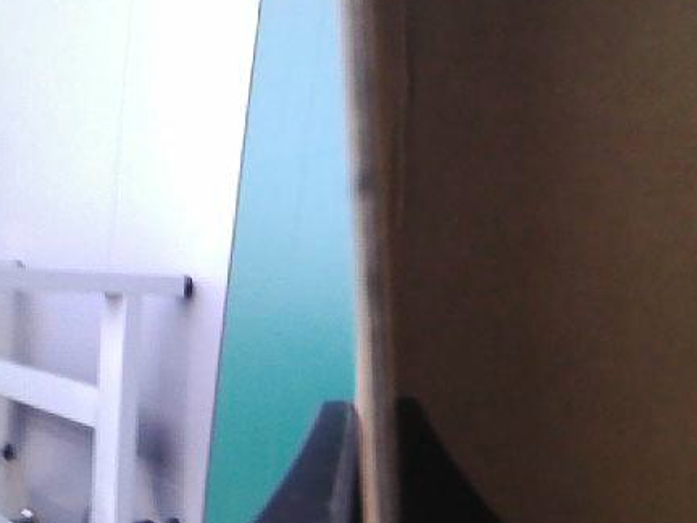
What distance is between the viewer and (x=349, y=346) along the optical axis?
0.386m

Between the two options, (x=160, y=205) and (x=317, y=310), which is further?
(x=160, y=205)

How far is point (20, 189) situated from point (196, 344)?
41.58 inches

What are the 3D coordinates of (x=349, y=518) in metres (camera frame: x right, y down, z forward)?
(0.000, 0.027, 0.085)

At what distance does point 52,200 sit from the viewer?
7.633ft

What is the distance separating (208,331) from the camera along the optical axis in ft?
5.725

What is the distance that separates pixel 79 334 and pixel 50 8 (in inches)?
40.88

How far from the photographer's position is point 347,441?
0.102 meters

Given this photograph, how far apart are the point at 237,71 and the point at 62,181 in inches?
32.00

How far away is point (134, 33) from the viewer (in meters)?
2.093

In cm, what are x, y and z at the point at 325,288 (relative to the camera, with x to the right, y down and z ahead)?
(-1.2, 1.4, 40.5)

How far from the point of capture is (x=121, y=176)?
206.8 centimetres

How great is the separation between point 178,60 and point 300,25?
1581mm

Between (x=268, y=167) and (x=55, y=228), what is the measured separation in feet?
6.570

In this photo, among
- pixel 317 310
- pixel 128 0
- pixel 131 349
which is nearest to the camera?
pixel 317 310

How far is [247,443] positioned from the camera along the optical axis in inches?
17.50

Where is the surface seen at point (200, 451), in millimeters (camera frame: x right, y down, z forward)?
(-316, 407, 1727)

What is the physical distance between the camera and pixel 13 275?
4.933 ft

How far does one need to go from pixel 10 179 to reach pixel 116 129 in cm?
63.0

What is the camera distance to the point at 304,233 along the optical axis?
42.3 centimetres

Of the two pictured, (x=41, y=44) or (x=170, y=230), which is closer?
(x=170, y=230)

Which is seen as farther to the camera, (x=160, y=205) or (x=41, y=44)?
(x=41, y=44)

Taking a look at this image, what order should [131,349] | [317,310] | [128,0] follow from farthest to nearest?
[128,0] → [131,349] → [317,310]
